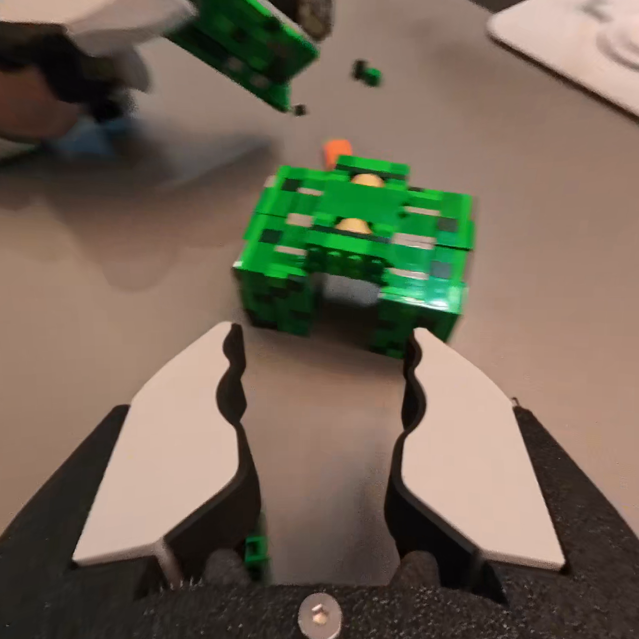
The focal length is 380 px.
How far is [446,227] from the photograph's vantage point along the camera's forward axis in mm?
167

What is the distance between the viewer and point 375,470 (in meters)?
0.160

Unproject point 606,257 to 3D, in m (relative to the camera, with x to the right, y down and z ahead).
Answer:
(0.163, -0.033, 0.216)

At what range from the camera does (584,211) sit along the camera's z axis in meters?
0.235

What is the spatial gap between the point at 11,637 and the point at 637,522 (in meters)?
0.201

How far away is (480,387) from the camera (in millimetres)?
94

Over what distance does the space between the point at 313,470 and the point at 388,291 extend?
8.4 cm

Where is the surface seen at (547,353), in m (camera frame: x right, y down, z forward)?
(0.115, 0.018, 0.186)

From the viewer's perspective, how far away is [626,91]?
0.947 ft

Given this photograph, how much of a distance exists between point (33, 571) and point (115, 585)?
0.014 meters

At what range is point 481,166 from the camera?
0.260 meters

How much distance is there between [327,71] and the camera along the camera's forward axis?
0.326 m

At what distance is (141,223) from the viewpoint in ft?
0.810

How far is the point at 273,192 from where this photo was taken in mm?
185

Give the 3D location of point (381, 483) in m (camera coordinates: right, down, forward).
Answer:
(0.027, 0.073, 0.157)
